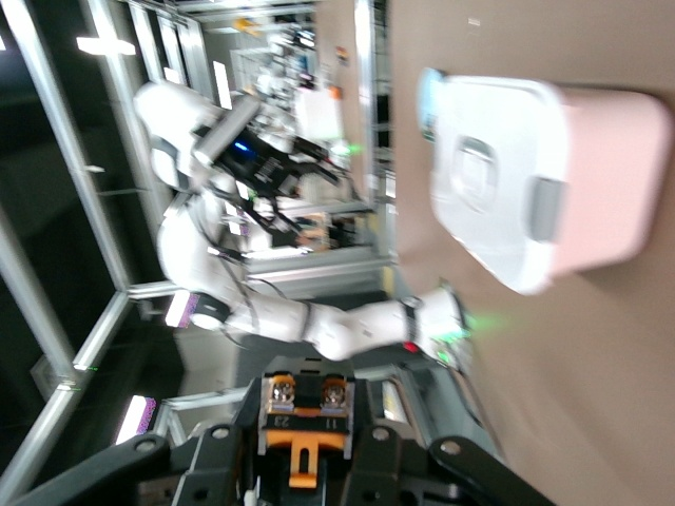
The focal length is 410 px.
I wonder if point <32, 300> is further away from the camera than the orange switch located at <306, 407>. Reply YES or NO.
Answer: YES.
